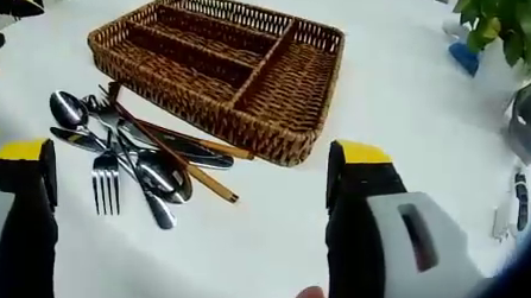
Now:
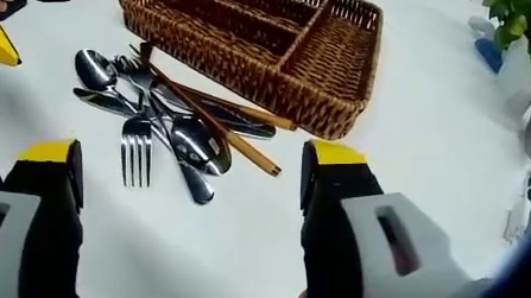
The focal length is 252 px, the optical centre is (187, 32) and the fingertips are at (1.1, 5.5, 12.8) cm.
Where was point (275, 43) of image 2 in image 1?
[233, 77]
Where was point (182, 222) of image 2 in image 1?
[149, 245]
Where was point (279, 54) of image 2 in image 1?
[235, 89]
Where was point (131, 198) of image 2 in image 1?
[104, 224]
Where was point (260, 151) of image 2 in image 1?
[218, 181]
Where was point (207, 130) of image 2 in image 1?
[169, 162]
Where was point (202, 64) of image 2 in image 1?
[164, 101]
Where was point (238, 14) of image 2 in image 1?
[197, 52]
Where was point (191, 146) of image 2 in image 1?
[156, 178]
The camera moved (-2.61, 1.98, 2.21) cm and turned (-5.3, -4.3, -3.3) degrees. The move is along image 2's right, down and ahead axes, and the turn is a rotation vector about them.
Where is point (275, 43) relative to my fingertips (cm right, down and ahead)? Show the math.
Match in image 1: (233, 77)
Lens distortion: too large to triangulate
Estimated depth ≈ 30.2 cm
Right of the camera ≈ 10.9 cm
Down from the camera ≈ 1.4 cm
Offset = (right, down, depth) - fingertips = (10.9, 1.4, 30.2) - (1.1, 5.5, 12.8) = (9.8, -4.1, 17.4) cm
Is that point where the fingertips would close? no
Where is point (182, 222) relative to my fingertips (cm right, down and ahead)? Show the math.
Match in image 1: (149, 245)
Lens distortion: too large to triangulate
Estimated depth ≈ 15.2 cm
Right of the camera ≈ -0.4 cm
Down from the camera ≈ 14.6 cm
Offset = (right, down, depth) - fingertips = (-0.4, 14.6, 15.2) - (1.1, 5.5, 12.8) = (-1.5, 9.1, 2.4) cm
Is that point where the fingertips would close? no
